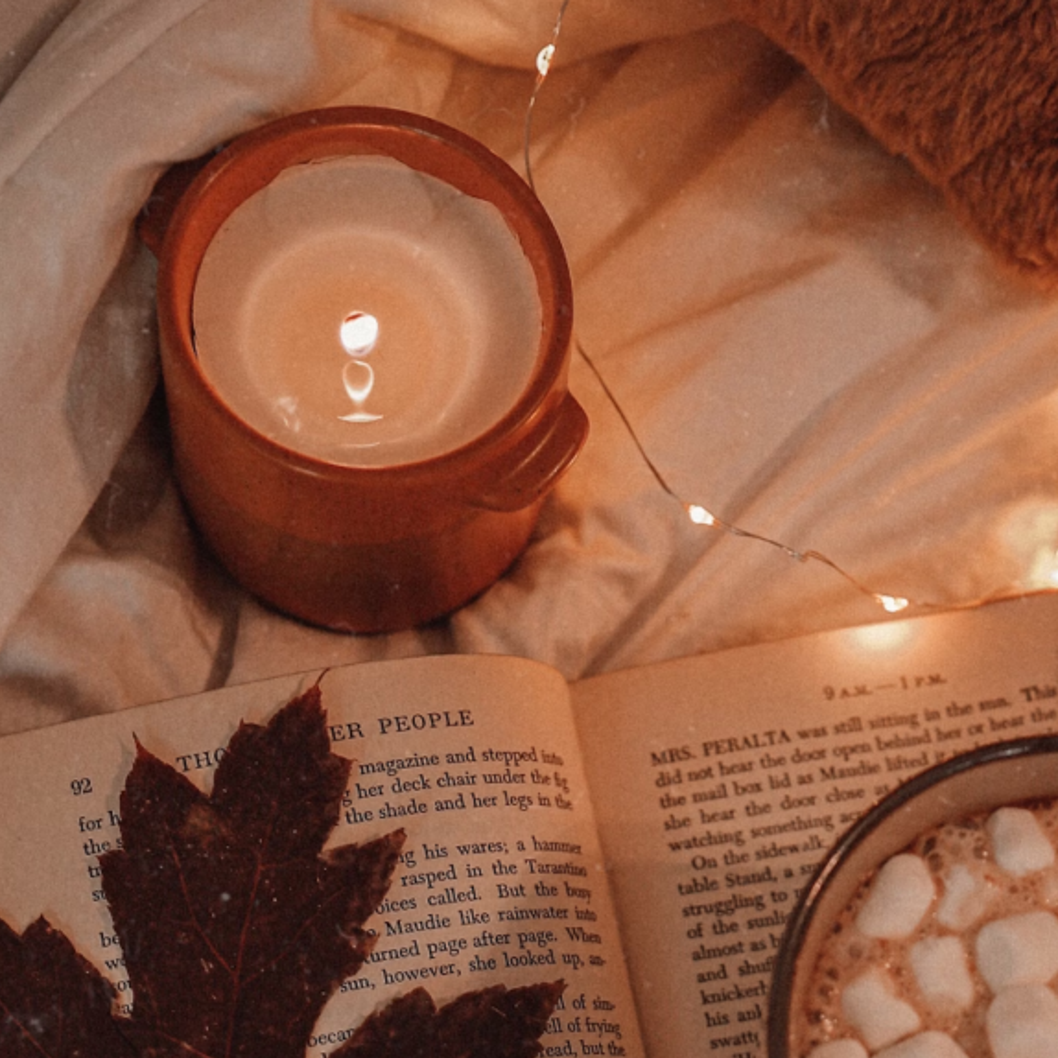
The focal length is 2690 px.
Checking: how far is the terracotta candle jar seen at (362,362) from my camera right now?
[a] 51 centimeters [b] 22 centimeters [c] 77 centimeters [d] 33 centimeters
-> a
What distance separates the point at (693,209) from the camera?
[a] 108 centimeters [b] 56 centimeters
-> b
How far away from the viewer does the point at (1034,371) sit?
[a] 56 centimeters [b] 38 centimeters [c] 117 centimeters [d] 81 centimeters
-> a
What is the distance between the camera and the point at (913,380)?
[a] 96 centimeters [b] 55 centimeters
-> b
